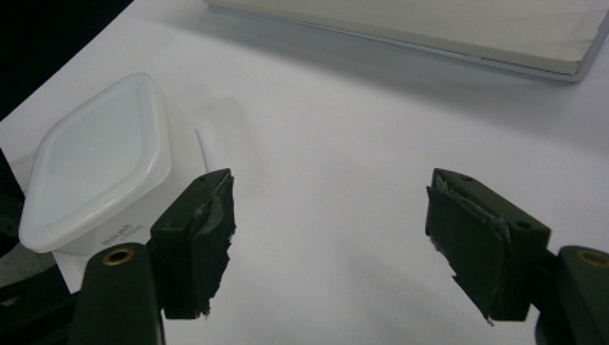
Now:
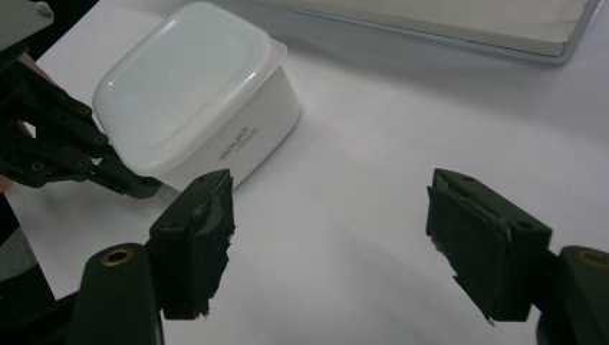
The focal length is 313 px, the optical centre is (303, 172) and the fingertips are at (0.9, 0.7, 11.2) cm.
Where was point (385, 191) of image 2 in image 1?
[385, 198]
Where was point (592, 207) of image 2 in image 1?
[606, 220]
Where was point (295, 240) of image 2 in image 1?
[294, 245]
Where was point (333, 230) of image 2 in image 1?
[333, 235]
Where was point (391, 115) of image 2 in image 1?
[396, 125]
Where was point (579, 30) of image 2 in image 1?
[594, 50]
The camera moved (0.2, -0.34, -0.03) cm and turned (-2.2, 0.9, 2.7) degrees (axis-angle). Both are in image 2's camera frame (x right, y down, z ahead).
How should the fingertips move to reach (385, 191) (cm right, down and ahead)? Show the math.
In image 1: (385, 198)
Lens distortion: small
Corrected for the turn = (385, 198) rotated by (2.2, -0.9, -2.7) degrees = (380, 182)
Disparity in y = 182 - 191 = -9 px, too small to triangulate
Depth by eye: about 18.3 cm
Right of the camera = (x - centre x) * depth / focal length = (385 - 303) * 18.3 / 313 = 4.8 cm
Down from the camera = (y - centre y) * depth / focal length = (191 - 172) * 18.3 / 313 = 1.1 cm
Offset = (right, down, depth) - fingertips = (4.8, 1.1, 18.3) - (0.9, 0.7, 11.2) = (3.9, 0.4, 7.1) cm
Would the fingertips close on that exact spot? no
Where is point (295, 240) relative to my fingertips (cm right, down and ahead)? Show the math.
In image 1: (294, 245)
Lens distortion: small
Corrected for the turn = (294, 245) rotated by (2.2, -0.9, -2.7) degrees = (292, 233)
Disparity in y = 233 - 240 = -7 px, too small to triangulate
Depth by eye: about 18.9 cm
Right of the camera = (x - centre x) * depth / focal length = (295 - 303) * 18.9 / 313 = -0.5 cm
Down from the camera = (y - centre y) * depth / focal length = (240 - 172) * 18.9 / 313 = 4.1 cm
Offset = (right, down, depth) - fingertips = (-0.5, 4.1, 18.9) - (0.9, 0.7, 11.2) = (-1.4, 3.4, 7.7) cm
Would the fingertips close on that exact spot? no
